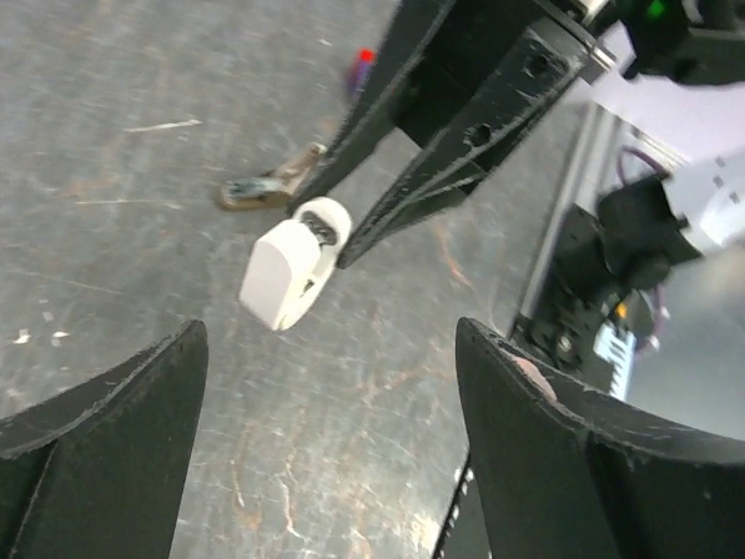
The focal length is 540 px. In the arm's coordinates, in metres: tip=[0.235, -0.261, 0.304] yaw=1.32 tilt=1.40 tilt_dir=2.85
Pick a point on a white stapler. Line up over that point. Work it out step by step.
White stapler: pixel (298, 247)
Spot straight below the gripper: (229, 475)
Error right in the image ≈ -0.002 m
Error up in the image ≈ 0.050 m
Image right, in the arm's axes = (cos(yaw), sin(yaw)) = (cos(1.32), sin(1.32)) = (0.248, 0.969)
Image up, in the arm's axes = (-sin(yaw), cos(yaw)) = (-0.969, 0.248)
Move = error right × image right + error up × image up = -0.002 × (0.248, 0.969) + 0.050 × (-0.969, 0.248) = (-0.049, 0.010) m
New position = tip + move = (0.235, -0.261) + (-0.049, 0.010) = (0.186, -0.251) m
Length of the move = √((-0.049)² + 0.010²) = 0.050 m
Lined up before the move (within 0.02 m)? 0.050 ≥ 0.02, so no
